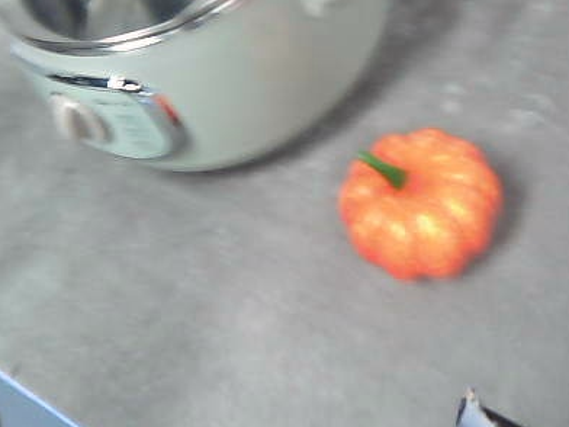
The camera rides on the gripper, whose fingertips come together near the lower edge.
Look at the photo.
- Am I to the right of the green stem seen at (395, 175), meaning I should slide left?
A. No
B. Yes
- A
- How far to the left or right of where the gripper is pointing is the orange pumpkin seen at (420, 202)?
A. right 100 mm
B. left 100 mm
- A
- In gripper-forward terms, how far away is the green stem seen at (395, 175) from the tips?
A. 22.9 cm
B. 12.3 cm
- A
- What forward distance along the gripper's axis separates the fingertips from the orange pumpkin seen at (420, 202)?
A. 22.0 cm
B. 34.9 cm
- A
